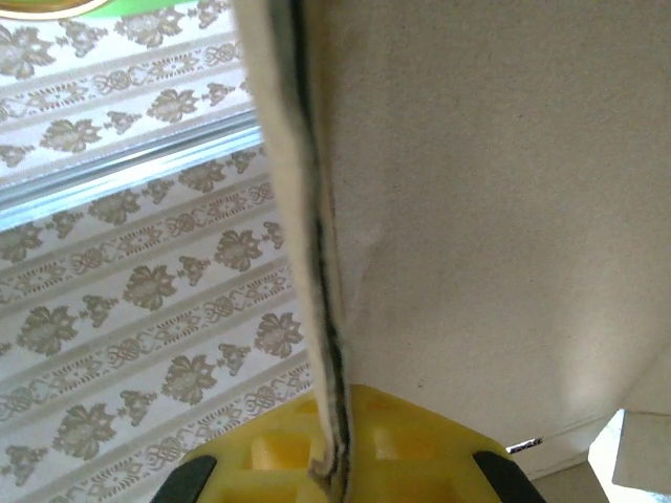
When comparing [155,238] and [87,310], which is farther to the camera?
[155,238]

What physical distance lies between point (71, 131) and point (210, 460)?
0.586 metres

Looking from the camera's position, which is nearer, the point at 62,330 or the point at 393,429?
the point at 393,429

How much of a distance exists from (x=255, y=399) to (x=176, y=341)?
0.136 meters

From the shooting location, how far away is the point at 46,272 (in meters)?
0.556

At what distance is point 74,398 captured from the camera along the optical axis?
0.519 metres

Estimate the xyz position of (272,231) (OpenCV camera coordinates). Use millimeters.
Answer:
(-104, -31, 641)

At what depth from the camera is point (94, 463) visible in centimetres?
50.3

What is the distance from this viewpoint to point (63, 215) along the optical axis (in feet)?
1.911

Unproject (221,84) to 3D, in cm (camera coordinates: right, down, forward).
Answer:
(-16.4, -23.5, 57.2)

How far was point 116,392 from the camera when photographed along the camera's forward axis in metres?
0.531

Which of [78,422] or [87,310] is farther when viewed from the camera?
[87,310]

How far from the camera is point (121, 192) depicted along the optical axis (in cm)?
60.9

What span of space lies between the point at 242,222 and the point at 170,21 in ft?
0.933

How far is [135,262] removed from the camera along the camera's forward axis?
58.5 centimetres

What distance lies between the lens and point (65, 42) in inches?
16.15

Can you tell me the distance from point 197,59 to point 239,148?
0.173 metres

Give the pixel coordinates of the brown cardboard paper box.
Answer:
(472, 209)
